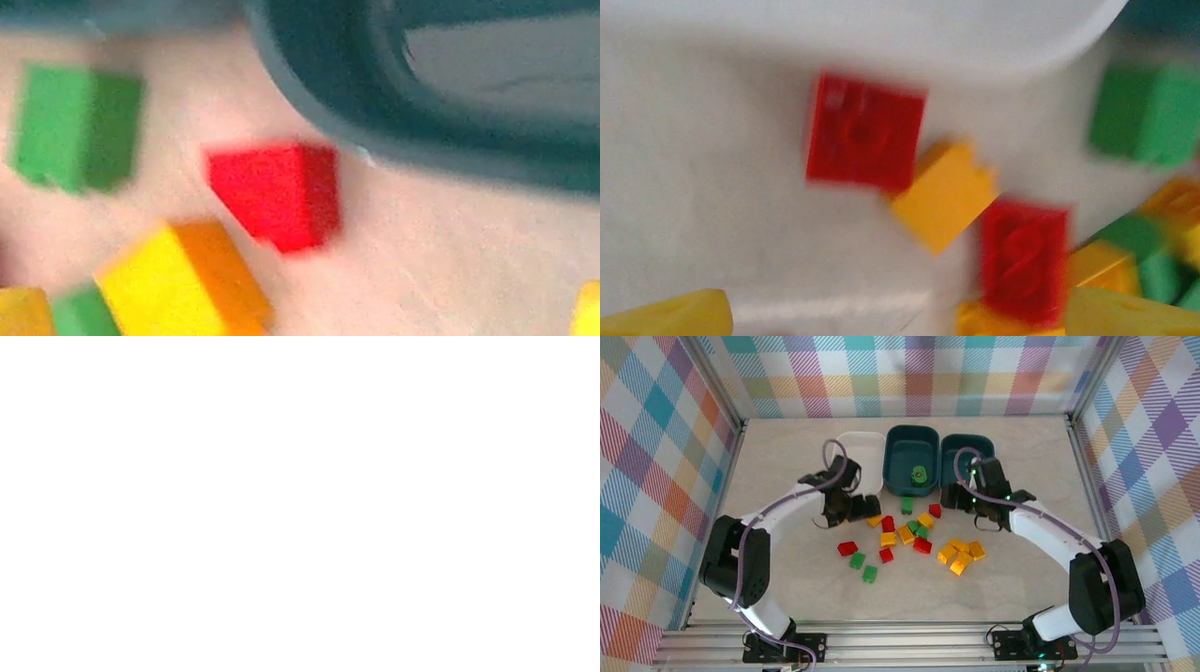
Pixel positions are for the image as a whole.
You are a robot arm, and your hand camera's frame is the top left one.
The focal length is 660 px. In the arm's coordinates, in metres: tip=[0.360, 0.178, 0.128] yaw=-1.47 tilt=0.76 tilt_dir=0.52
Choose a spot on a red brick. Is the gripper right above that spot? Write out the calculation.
Red brick: at (274, 192)
Going straight down, the gripper lands at: (452, 266)
Gap right in the picture: about -0.044 m
Gap up in the picture: about 0.023 m
Picture right, in the arm's axes = (cos(yaw), sin(yaw)) = (cos(-1.47), sin(-1.47)) = (0.101, -0.995)
Picture up, in the arm's axes = (-sin(yaw), cos(yaw)) = (0.995, 0.101)
Move = gap right * picture right + gap up * picture up = -0.044 * (0.101, -0.995) + 0.023 * (0.995, 0.101) = (0.018, 0.046) m
Target = tip + move = (0.360, 0.178) + (0.018, 0.046) = (0.378, 0.224) m
Distance to move = sqrt(0.018^2 + 0.046^2) = 0.049 m
Lined up (within 0.02 m)? 0.049 >= 0.02, so no
